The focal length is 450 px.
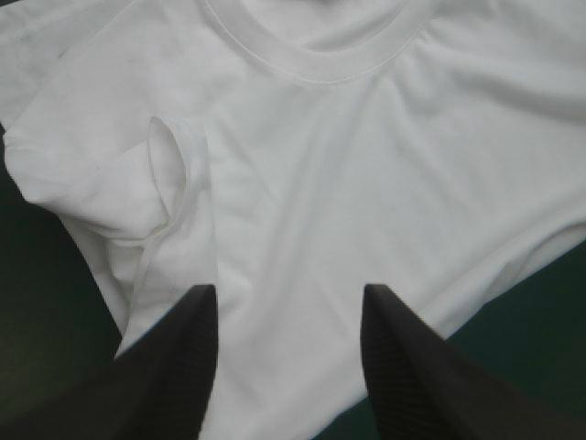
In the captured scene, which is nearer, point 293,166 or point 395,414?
point 395,414

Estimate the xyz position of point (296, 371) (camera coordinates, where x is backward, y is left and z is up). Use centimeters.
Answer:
(-30.0, -0.5, -11.5)

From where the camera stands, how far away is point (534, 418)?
6.3cm

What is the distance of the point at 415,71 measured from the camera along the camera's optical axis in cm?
32.7

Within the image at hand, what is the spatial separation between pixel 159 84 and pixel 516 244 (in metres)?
0.275

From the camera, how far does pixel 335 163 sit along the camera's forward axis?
1.027ft

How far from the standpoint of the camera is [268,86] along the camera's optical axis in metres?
0.307

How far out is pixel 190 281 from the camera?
0.265 meters

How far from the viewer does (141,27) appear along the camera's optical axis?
0.294 meters

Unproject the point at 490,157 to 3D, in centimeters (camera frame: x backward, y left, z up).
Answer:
(-33.7, -14.9, 3.0)

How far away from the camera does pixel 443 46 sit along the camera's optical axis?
1.089ft

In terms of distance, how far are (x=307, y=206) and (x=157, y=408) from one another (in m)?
0.241

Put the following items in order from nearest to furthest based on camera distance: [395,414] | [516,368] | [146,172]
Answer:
1. [395,414]
2. [146,172]
3. [516,368]

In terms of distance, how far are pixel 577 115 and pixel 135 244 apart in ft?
1.101

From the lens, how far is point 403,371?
8.5 centimetres

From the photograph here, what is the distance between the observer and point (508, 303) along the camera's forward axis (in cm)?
33.5

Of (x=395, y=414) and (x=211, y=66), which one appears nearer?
(x=395, y=414)

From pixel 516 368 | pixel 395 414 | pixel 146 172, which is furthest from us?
pixel 516 368

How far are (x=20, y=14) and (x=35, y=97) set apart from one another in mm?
53

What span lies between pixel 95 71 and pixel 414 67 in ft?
0.708

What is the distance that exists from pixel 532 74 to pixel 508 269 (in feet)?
0.485

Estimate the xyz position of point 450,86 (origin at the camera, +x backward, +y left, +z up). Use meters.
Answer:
(-0.332, -0.118, 0.081)
